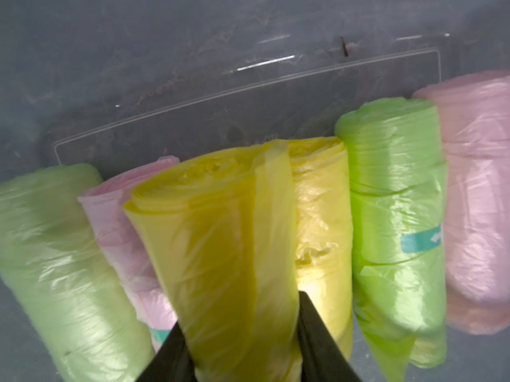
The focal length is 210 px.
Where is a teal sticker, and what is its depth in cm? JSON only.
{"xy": [419, 242], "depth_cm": 10.6}
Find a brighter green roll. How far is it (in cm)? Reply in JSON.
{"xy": [389, 134], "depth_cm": 10.0}
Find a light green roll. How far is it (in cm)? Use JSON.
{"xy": [26, 219], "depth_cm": 8.7}
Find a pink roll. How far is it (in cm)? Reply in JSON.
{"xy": [487, 104], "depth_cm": 10.3}
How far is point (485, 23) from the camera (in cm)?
13.1
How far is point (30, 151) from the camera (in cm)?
12.4
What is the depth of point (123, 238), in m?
0.089
